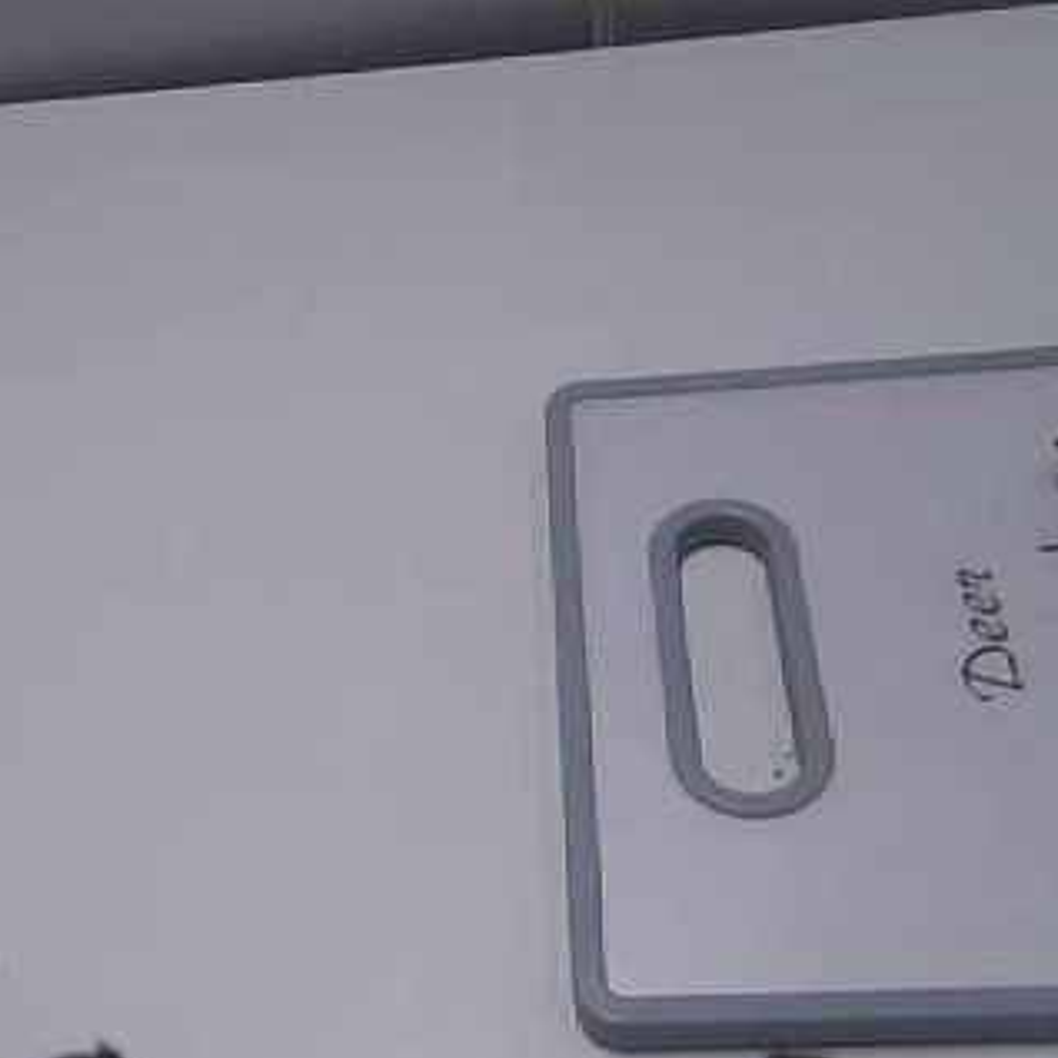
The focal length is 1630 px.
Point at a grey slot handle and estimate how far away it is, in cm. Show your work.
Pixel: (716, 524)
Edge pixels: (665, 673), (812, 645)
Apparent size = √((812 - 665)² + (673 - 645)²) = 150 px
Actual size ≈ 3.9 cm
Distance from the camera = focal length · actual size / apparent size = 1630 · 3.9 / 150 = 42.4 cm
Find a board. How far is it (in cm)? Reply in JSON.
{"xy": [969, 840], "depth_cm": 38.8}
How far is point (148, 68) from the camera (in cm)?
68.3
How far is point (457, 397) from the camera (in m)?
0.522
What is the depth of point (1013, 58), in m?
0.607
